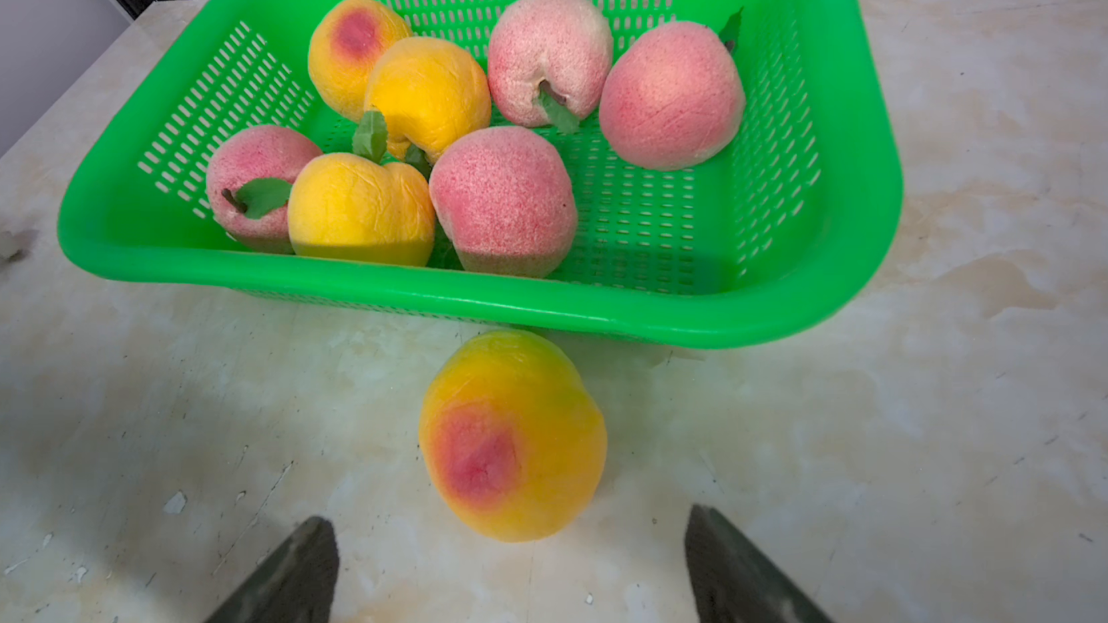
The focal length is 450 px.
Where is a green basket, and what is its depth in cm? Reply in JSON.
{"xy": [722, 254], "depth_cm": 24.4}
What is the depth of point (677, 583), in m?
0.18
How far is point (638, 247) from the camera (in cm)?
26.1
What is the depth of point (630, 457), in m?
0.21
